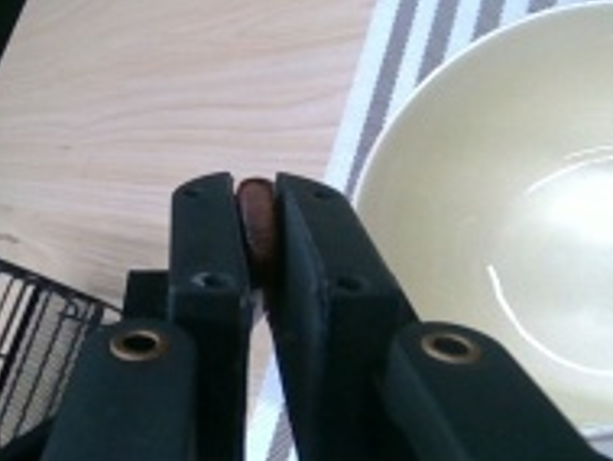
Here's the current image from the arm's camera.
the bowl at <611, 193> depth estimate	24.4 centimeters
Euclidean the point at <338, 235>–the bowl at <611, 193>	17.9 centimeters
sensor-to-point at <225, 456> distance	8.2 centimeters
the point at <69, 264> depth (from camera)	47.0 centimeters
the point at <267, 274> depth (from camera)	10.4 centimeters
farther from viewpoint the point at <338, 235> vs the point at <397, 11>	the point at <397, 11>
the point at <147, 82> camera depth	48.9 centimeters
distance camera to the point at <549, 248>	25.0 centimeters
